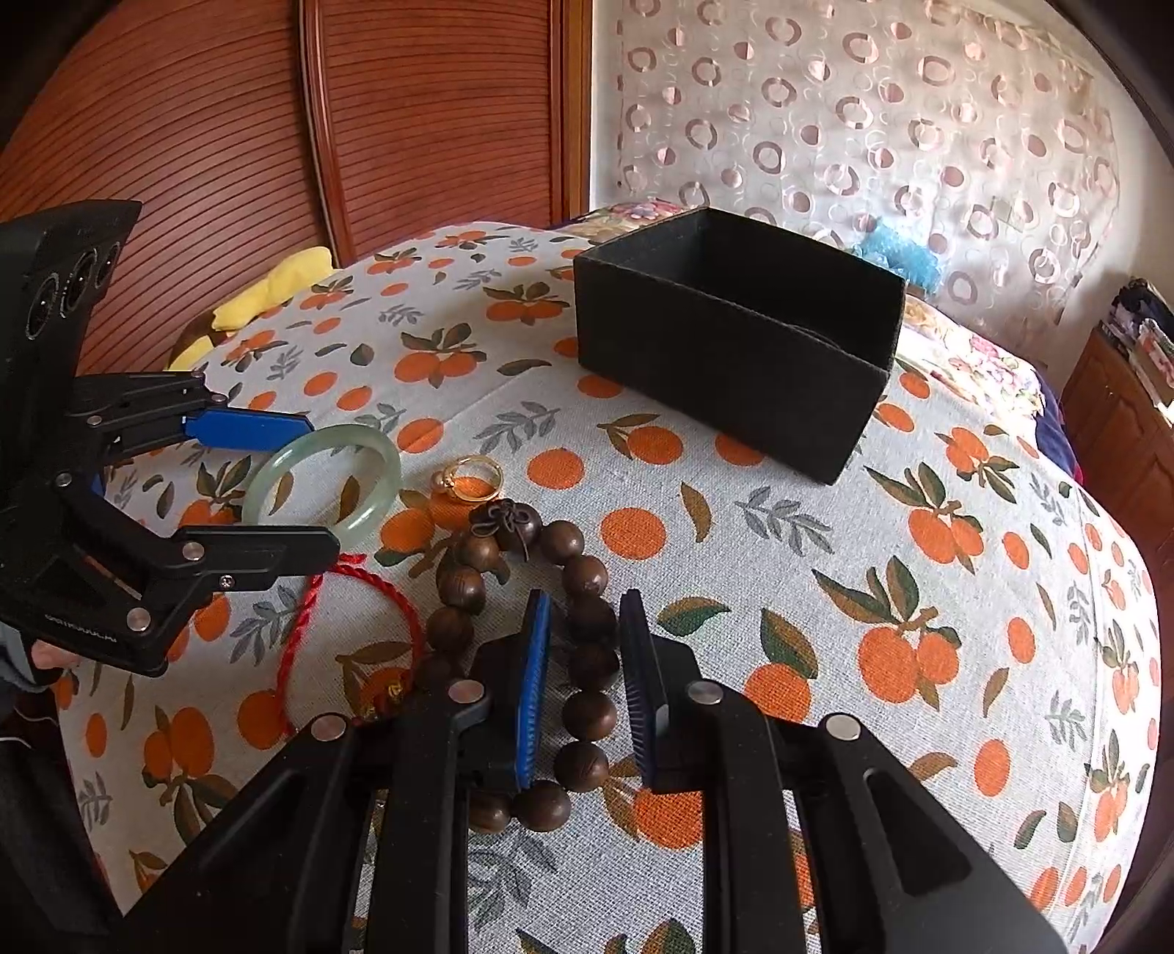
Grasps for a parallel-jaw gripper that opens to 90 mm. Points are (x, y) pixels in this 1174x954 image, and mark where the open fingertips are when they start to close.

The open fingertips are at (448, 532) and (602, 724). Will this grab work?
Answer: No

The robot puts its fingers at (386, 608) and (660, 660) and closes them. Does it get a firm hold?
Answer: Yes

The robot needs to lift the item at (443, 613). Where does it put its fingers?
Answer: [[420, 563], [638, 569]]

